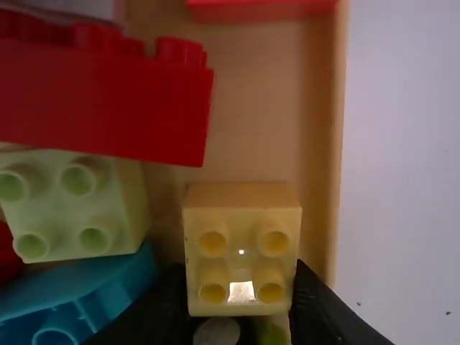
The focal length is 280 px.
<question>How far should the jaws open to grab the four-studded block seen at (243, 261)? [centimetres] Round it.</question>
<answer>I'd put it at 3 centimetres.</answer>
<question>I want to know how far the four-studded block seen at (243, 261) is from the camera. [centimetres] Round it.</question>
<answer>Depth: 8 centimetres.</answer>
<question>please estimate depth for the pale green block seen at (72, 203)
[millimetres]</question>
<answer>I'd estimate 72 millimetres.</answer>
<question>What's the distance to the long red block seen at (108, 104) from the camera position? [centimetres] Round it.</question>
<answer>Roughly 5 centimetres from the viewpoint.</answer>
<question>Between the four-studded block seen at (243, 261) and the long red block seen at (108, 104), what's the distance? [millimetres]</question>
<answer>Looks like 52 millimetres.</answer>
